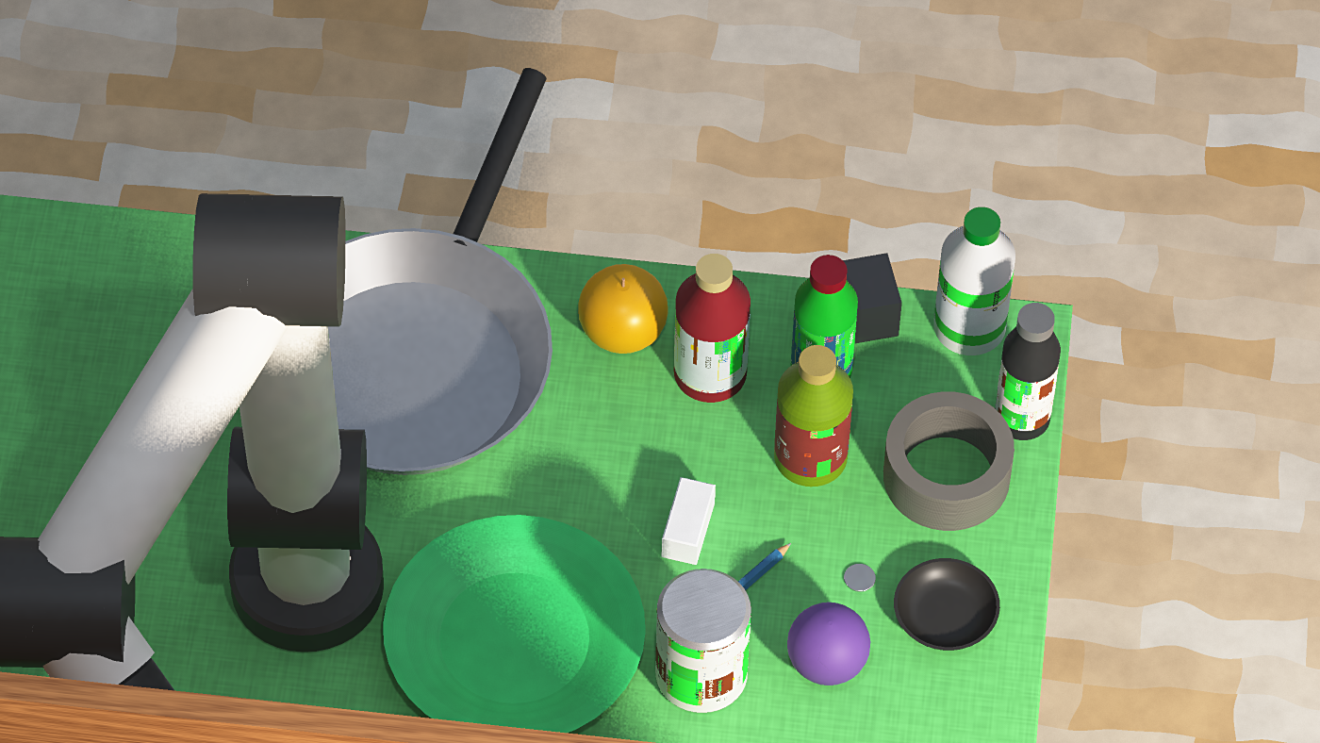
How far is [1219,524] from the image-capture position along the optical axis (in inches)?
191.11

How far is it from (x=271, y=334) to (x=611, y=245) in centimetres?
159.8

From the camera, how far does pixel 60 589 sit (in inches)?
136.18

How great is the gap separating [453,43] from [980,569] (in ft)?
4.740

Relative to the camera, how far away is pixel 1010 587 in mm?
3919

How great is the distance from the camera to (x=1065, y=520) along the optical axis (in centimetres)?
485.4

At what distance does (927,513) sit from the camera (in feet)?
12.896

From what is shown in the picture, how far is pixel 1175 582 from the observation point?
189.66 inches

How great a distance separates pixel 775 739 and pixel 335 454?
43.5cm

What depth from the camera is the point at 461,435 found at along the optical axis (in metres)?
3.987

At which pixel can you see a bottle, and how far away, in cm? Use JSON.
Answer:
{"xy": [974, 285], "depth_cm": 395.1}

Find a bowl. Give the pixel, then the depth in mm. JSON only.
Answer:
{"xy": [947, 603], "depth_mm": 3905}

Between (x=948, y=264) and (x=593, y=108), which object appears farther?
(x=593, y=108)

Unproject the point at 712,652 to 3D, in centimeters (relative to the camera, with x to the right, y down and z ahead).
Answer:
(4.1, 22.0, 376.7)

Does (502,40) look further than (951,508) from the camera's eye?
Yes

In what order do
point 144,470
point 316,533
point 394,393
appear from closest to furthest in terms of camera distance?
point 144,470, point 316,533, point 394,393

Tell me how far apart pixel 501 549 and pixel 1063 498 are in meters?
1.091

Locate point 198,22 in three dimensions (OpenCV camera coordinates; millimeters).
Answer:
(-497, -376, 5180)

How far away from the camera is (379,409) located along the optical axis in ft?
13.121
